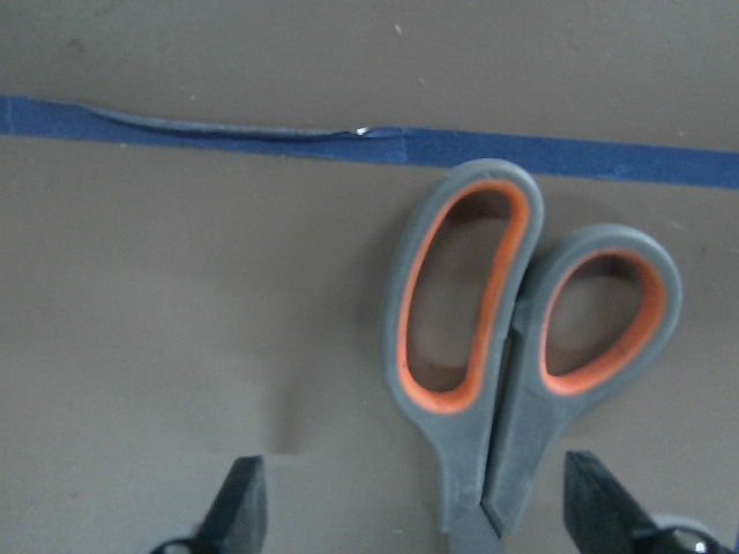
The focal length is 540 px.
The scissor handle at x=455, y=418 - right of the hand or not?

yes

